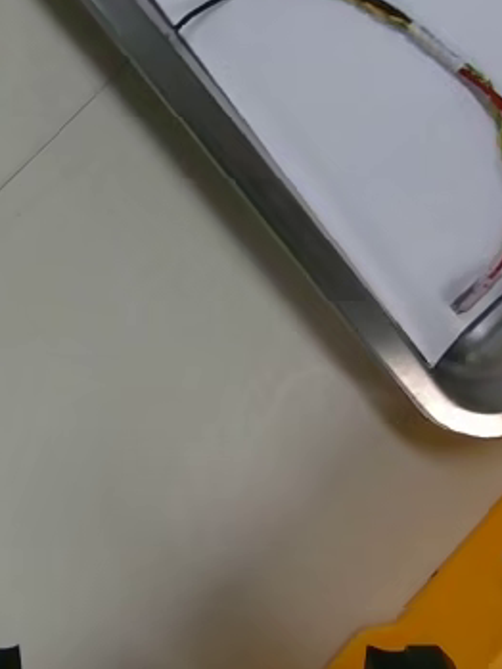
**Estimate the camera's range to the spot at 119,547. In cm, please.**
25.9 centimeters

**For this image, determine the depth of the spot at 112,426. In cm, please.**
25.3 centimeters

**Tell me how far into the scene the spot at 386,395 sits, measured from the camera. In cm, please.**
28.1 centimeters

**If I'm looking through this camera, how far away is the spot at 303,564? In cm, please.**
28.0 centimeters

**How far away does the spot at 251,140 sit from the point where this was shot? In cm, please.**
24.4 centimeters

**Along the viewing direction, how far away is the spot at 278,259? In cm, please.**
26.3 centimeters

